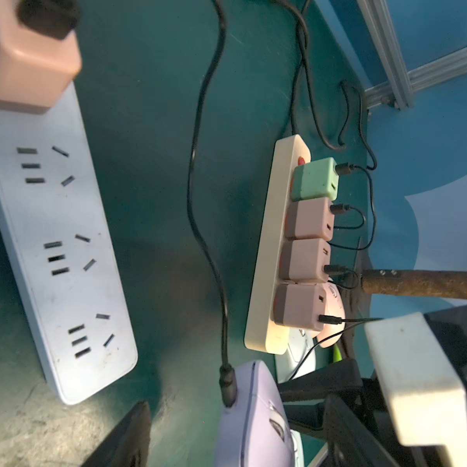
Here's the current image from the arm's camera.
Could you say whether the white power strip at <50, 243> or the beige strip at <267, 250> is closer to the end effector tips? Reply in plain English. My pick is the white power strip.
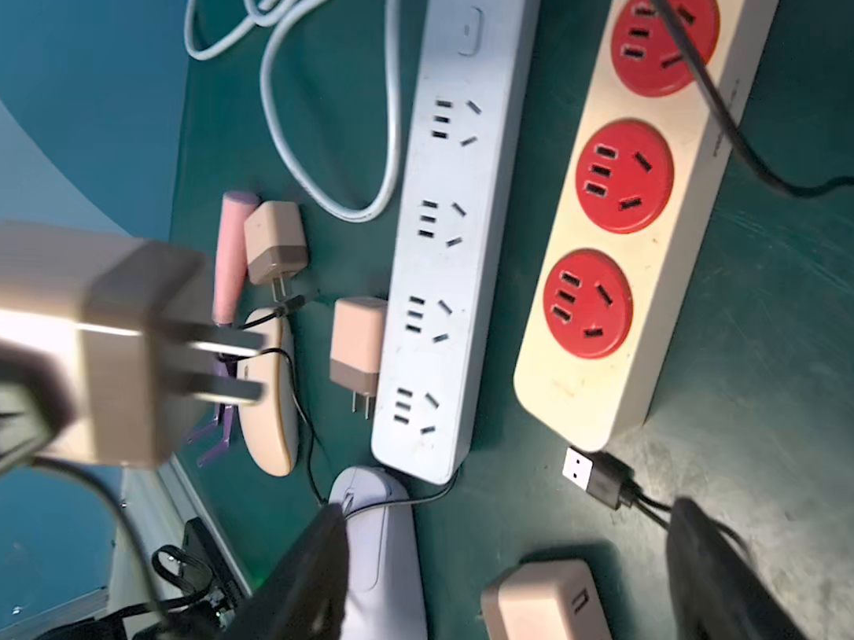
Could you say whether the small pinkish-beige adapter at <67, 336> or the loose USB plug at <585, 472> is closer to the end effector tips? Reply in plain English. My pick is the small pinkish-beige adapter.
